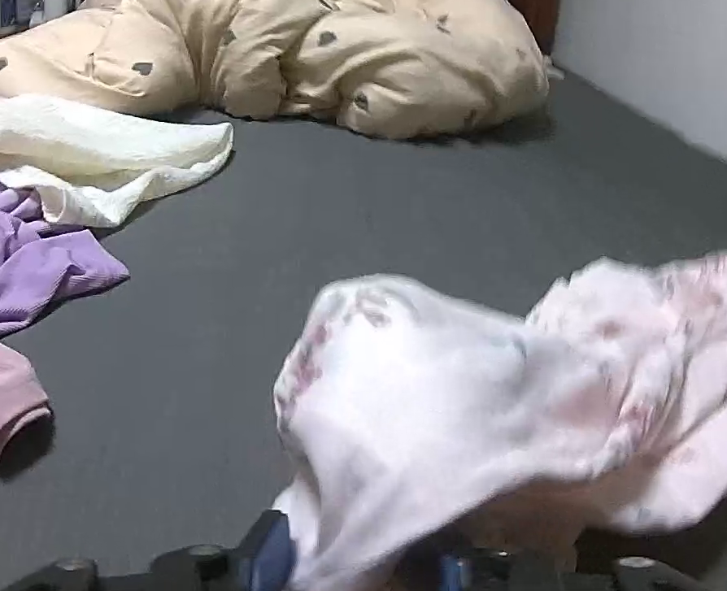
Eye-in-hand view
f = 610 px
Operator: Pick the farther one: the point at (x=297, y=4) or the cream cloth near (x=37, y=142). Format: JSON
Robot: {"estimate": "point at (x=297, y=4)"}
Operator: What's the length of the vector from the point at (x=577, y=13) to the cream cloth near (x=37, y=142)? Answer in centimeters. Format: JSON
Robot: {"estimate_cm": 190.6}
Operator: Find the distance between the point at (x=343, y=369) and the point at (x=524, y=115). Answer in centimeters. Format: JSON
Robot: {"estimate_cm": 81.1}
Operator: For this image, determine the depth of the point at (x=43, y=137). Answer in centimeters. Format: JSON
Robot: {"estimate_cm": 38.4}
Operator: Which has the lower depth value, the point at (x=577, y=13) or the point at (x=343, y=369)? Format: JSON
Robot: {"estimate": "point at (x=343, y=369)"}
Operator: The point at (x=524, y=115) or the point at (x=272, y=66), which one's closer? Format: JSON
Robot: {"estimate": "point at (x=272, y=66)"}
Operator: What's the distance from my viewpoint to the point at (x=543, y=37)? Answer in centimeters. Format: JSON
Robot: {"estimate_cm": 183.9}
